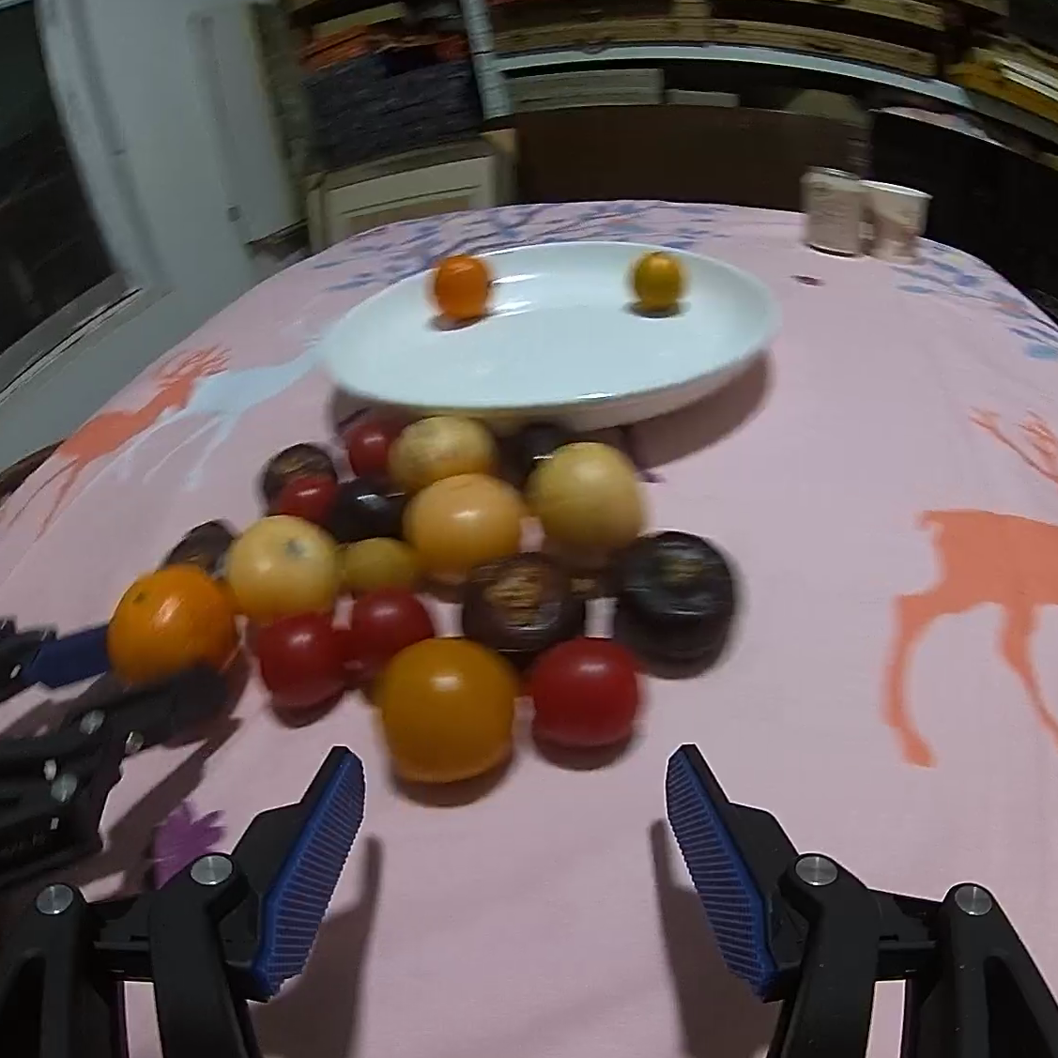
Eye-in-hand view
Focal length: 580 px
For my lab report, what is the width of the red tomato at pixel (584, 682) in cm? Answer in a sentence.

The width across the red tomato at pixel (584, 682) works out to 2.8 centimetres.

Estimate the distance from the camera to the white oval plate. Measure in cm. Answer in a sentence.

The z-distance from the camera to the white oval plate is 30.7 centimetres.

